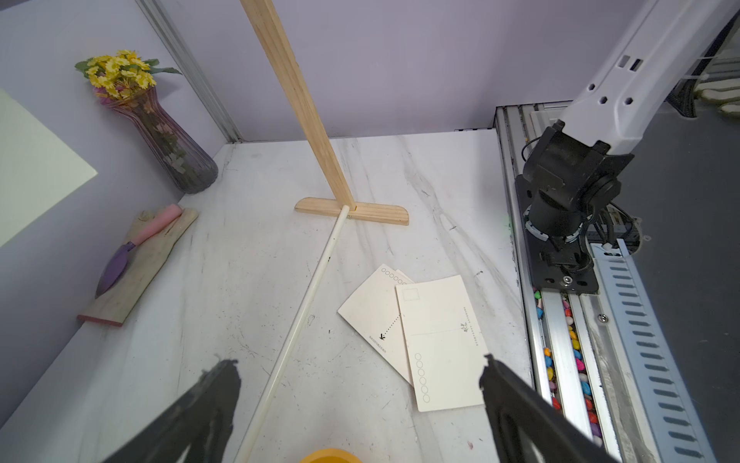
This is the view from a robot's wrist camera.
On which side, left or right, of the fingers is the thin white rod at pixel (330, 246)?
For the thin white rod at pixel (330, 246), it's left.

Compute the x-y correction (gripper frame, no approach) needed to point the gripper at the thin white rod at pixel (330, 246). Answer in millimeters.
In the end effector's frame, pointing the fingers straight at the thin white rod at pixel (330, 246) calls for a shift of 55 mm to the left and 129 mm down.

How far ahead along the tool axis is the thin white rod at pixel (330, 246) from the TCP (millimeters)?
About 304 mm along the axis.

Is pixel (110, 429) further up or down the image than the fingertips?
Pixel (110, 429) is further down in the image.

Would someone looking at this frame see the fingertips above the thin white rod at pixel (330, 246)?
No.

